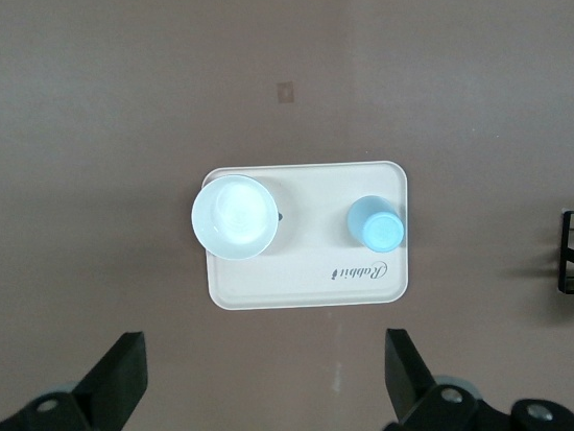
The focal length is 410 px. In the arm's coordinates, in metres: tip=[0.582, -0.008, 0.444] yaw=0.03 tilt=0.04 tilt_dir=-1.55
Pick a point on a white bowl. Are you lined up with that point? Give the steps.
White bowl: at (235, 212)
Where the gripper would land: (286, 187)
Error right in the image: about -0.077 m
Error up in the image: about -0.033 m
Image right, in the arm's axes = (cos(yaw), sin(yaw)) = (cos(0.03), sin(0.03)) = (1.000, 0.030)
Image up, in the arm's axes = (-sin(yaw), cos(yaw)) = (-0.030, 1.000)
Move = error right * image right + error up * image up = -0.077 * (1.000, 0.030) + (-0.033) * (-0.030, 1.000) = (-0.076, -0.035) m
Goal = tip + move = (0.582, -0.008) + (-0.076, -0.035) = (0.506, -0.043) m
Length of the move = sqrt((-0.076)^2 + (-0.035)^2) = 0.084 m
Lined up (within 0.02 m)? 0.084 >= 0.02, so no
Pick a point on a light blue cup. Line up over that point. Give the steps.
Light blue cup: at (375, 222)
Where the gripper would land: (286, 187)
Error right in the image: about 0.114 m
Error up in the image: about -0.034 m
Image right, in the arm's axes = (cos(yaw), sin(yaw)) = (cos(0.03), sin(0.03)) = (1.000, 0.030)
Image up, in the arm's axes = (-sin(yaw), cos(yaw)) = (-0.030, 1.000)
Move = error right * image right + error up * image up = 0.114 * (1.000, 0.030) + (-0.034) * (-0.030, 1.000) = (0.115, -0.031) m
Goal = tip + move = (0.582, -0.008) + (0.115, -0.031) = (0.697, -0.039) m
Length of the move = sqrt(0.115^2 + (-0.031)^2) = 0.119 m
Lined up before moving (within 0.02 m)? 0.119 >= 0.02, so no
